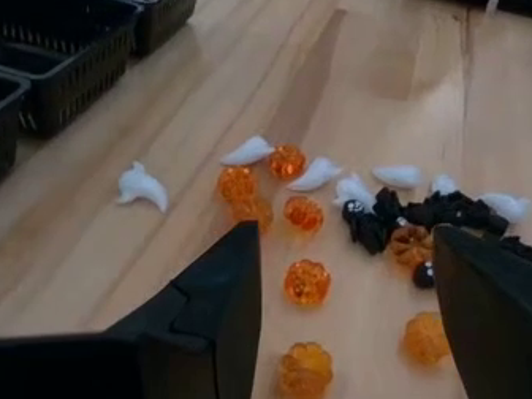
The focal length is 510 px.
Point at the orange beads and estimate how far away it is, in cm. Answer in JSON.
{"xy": [307, 284], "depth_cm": 24.8}
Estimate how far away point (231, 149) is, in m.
0.327
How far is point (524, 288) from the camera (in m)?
0.077
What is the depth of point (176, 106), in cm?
35.3
